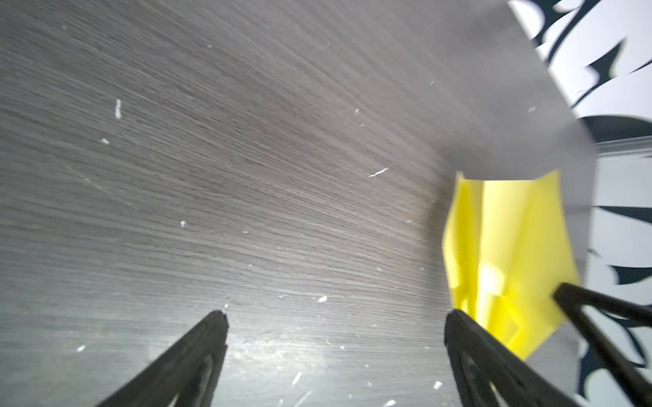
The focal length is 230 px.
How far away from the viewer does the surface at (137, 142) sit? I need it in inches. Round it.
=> Depth: 5 in.
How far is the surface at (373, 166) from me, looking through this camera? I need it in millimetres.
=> About 214 mm from the camera.
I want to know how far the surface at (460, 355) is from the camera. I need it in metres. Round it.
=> Somewhere near 0.08 m.
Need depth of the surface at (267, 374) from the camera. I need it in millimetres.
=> Its depth is about 165 mm.
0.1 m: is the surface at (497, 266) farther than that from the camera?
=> Yes
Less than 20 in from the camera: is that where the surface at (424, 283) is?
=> Yes
